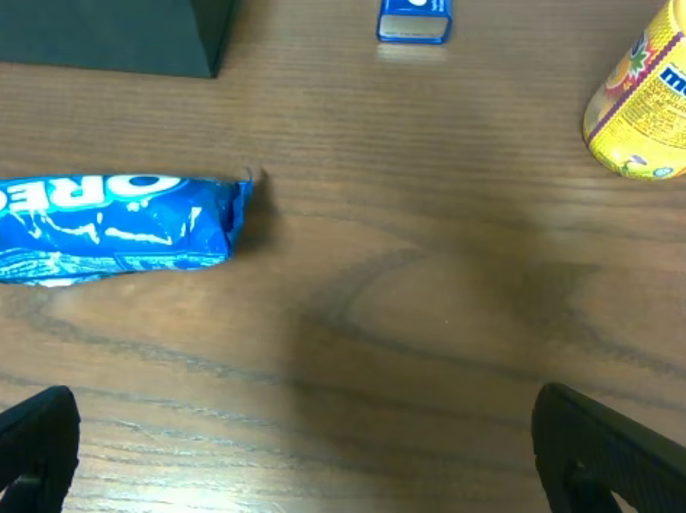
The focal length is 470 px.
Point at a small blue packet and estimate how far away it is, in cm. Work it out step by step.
Position in the image: (414, 21)
Opposite edges: (379, 18), (451, 18)
Span in the image = 451 - 379 = 72 px
True span ≈ 3.8 cm
Depth = focal length · true span / span in the image = 470 · 3.8 / 72 = 24.8 cm
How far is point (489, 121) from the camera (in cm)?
24.4
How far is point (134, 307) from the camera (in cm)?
21.4
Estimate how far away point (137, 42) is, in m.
0.237
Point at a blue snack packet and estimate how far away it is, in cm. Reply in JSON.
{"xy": [52, 231], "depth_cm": 18.3}
